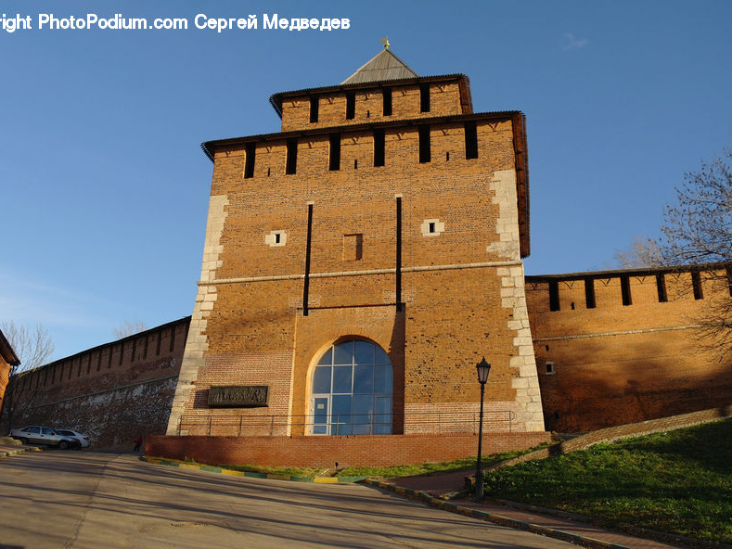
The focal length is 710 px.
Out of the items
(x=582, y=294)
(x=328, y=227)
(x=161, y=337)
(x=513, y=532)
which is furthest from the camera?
(x=161, y=337)

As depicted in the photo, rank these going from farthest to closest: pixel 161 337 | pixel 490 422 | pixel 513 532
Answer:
1. pixel 161 337
2. pixel 490 422
3. pixel 513 532

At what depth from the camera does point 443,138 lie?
1936 cm

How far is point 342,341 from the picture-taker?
17.9 metres

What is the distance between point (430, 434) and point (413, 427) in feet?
1.93

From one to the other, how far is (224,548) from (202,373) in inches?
447

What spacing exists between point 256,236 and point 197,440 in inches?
221

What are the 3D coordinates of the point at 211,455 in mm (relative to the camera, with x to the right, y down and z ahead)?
(-3606, 4220, 16553)

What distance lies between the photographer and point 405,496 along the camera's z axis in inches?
484

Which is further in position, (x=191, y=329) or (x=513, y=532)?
(x=191, y=329)

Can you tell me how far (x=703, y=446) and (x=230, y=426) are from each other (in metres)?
10.3

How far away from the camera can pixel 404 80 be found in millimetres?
21103

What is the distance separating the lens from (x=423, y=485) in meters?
13.1

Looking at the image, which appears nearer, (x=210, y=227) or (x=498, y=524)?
(x=498, y=524)

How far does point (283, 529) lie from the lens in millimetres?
8186

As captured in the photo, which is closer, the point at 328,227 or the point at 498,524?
the point at 498,524

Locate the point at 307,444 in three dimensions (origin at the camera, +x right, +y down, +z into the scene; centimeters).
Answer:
(-131, 382, 1595)

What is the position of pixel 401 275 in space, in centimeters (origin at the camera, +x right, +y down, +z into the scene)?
(89, 3, 1789)

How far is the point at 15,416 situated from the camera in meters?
37.4

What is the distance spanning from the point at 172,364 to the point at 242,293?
8.44 metres

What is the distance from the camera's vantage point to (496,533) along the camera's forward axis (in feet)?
29.1

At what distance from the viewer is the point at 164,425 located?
25.6m

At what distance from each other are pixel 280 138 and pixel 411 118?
150 inches
